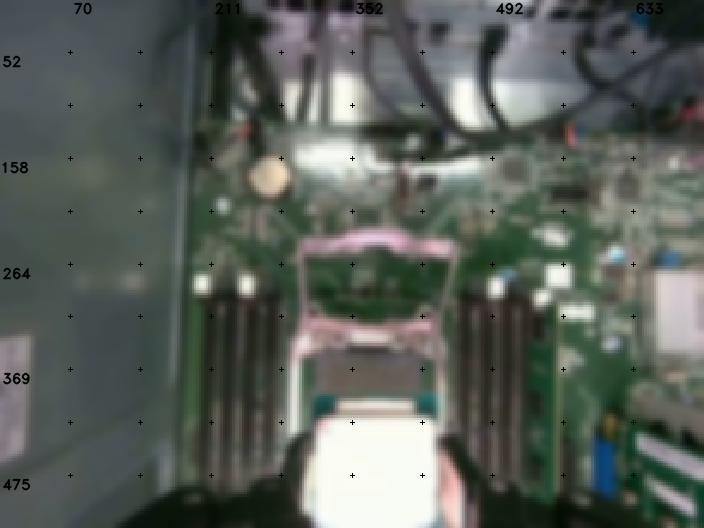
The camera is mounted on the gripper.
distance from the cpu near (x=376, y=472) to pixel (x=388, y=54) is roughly 209 mm
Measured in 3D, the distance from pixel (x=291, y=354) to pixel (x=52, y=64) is 145 mm.
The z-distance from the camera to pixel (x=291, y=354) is 213 mm.
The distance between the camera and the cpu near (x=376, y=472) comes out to 149 mm.
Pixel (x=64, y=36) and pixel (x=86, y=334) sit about 89 mm from each other.
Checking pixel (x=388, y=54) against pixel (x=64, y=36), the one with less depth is pixel (x=64, y=36).
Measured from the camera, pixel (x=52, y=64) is 119 mm away.
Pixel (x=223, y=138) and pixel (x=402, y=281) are 116 mm apart.
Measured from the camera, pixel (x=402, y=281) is 217 mm away.
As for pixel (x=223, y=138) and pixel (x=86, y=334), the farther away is pixel (x=223, y=138).
